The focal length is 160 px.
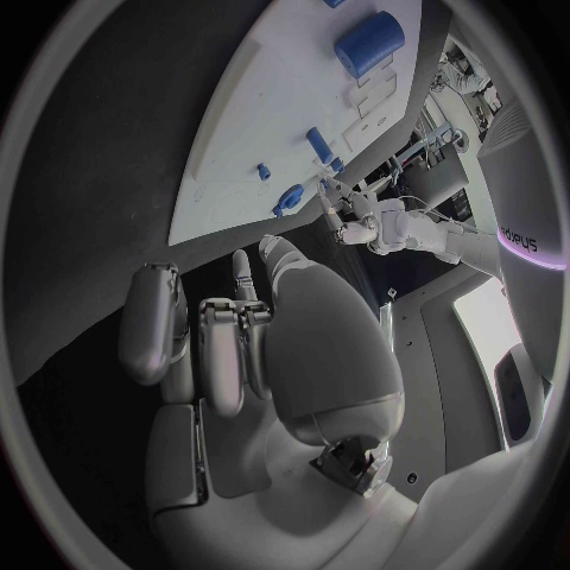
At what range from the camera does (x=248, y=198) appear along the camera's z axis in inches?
9.12

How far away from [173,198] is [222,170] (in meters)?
0.061

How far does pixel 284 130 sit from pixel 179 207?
0.420ft

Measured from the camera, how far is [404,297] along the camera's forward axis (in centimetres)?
282.7

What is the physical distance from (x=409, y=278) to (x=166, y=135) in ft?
12.250

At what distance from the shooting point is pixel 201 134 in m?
0.095

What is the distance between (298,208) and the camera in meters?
0.450

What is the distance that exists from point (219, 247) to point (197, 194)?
184 millimetres

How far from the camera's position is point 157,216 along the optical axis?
138 mm

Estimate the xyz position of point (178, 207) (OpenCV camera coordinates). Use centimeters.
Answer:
(-11.2, -6.8, 14.6)

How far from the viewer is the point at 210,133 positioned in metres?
0.091

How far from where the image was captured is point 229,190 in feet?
0.606

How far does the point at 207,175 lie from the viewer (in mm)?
121

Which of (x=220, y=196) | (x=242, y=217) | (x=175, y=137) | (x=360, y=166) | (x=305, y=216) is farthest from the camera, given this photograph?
(x=305, y=216)

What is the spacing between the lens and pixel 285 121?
0.398 ft

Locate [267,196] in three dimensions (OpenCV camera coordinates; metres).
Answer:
(-0.023, -0.125, 0.266)

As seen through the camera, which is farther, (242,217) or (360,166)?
(360,166)

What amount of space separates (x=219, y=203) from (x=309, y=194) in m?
0.279

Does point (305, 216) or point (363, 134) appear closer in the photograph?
point (363, 134)

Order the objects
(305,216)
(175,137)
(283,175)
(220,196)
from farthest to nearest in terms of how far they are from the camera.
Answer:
1. (305,216)
2. (283,175)
3. (220,196)
4. (175,137)

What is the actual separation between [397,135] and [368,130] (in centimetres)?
28.0

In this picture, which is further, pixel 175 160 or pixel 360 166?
pixel 360 166

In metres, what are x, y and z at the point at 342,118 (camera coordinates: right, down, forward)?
(0.090, -0.194, 0.174)
